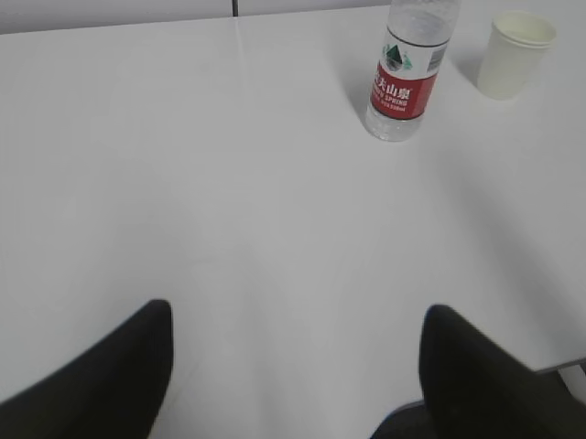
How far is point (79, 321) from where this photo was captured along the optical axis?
353 mm

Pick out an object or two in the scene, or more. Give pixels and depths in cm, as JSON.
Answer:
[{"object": "bottle", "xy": [405, 77], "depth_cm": 43.7}]

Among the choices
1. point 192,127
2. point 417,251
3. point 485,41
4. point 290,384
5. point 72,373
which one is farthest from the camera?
point 485,41

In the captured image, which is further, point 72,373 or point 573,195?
point 573,195

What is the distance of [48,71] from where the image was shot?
56.7cm

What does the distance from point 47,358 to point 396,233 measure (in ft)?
0.993

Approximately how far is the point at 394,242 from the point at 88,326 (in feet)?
0.870

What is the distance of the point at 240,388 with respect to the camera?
1.064ft

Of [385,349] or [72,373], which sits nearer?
[72,373]

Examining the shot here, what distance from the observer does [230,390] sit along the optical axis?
32.3 cm

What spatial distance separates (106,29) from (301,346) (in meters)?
0.531

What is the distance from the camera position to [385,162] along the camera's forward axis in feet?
1.581

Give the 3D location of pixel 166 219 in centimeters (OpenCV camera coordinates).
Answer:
(-11.9, 1.3, 42.2)

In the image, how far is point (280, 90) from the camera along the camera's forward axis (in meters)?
0.561

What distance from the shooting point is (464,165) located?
48.4 cm

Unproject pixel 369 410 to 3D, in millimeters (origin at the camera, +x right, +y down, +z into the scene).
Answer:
(53, 144, 317)

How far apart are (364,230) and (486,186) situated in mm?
144

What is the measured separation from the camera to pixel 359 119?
0.529m
